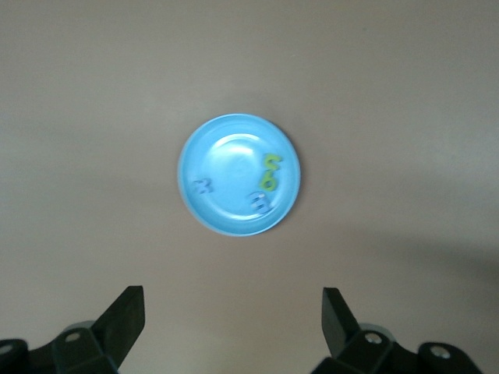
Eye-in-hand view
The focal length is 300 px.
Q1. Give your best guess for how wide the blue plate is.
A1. 20.2 cm

